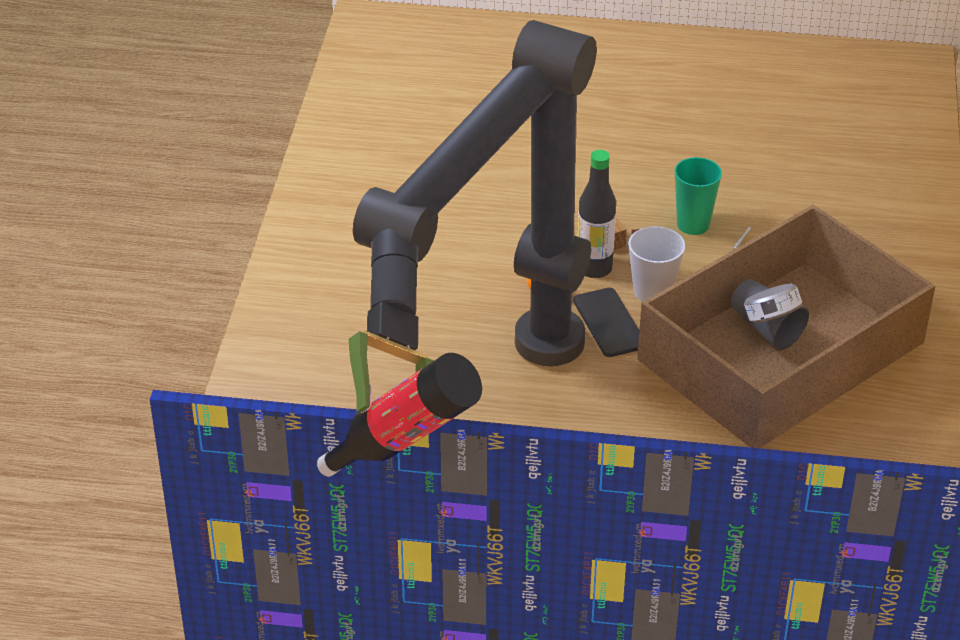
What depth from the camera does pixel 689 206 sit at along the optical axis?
3.402 meters

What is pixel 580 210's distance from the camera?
3295 mm

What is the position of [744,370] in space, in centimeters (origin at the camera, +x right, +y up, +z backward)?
(41.4, -7.9, -319.8)

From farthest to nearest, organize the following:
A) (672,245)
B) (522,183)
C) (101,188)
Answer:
(101,188)
(522,183)
(672,245)

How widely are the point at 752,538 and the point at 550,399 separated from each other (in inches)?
16.48

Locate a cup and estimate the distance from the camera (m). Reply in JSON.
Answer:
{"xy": [696, 193], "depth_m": 3.376}

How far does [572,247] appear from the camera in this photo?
308.0 centimetres

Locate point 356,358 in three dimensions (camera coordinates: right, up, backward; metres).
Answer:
(-0.165, -0.051, -2.725)

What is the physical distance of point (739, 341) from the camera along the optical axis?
10.654 feet

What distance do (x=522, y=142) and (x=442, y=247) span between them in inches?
12.69

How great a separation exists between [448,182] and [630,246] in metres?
0.512

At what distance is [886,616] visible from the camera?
297.4cm

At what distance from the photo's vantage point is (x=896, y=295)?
10.642 ft

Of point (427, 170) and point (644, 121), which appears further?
point (644, 121)

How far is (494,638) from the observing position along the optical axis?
3.128 meters

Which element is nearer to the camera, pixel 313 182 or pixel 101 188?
pixel 313 182

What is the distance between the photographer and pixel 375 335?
275.4 centimetres

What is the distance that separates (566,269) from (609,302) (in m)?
0.251
